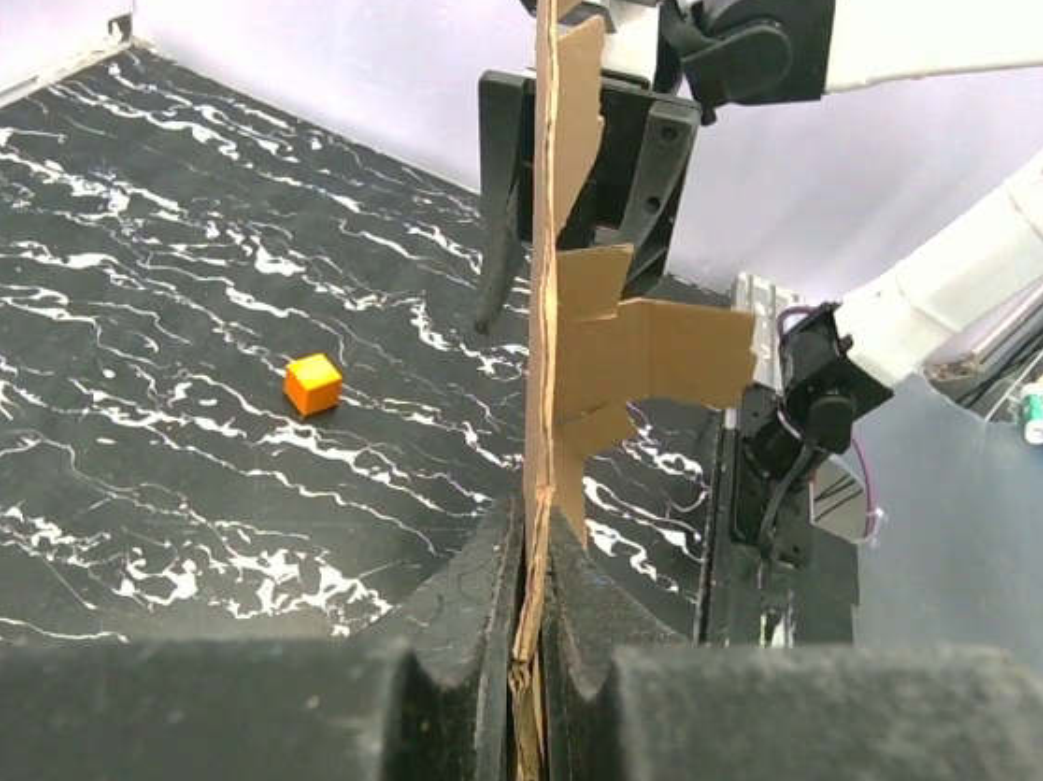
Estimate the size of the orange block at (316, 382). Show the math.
Physical size ≈ 3.9 cm
Edge pixels: (287, 393), (338, 375)
Size in pixels = √((338 − 287)² + (393 − 375)²) = 54 px
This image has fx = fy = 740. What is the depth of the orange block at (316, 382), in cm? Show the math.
Distance = focal length × physical size ÷ size in pixels = 740 × 3.9 ÷ 54 = 53.4 cm
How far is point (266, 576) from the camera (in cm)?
44.0
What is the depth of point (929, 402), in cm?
81.5
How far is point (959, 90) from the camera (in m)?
0.665
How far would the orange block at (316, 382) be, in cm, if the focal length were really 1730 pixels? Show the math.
Distance = focal length × physical size ÷ size in pixels = 1730 × 3.9 ÷ 54 = 124.9 cm
